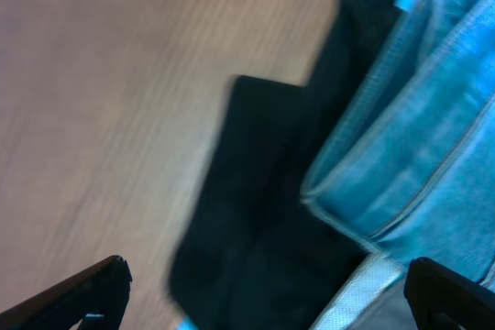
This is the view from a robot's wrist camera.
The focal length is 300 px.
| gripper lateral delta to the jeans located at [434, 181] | Right by 99 mm |
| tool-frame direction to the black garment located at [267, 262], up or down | Down |
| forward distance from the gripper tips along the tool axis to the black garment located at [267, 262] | 84 mm |
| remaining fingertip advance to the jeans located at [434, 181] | 86 mm |
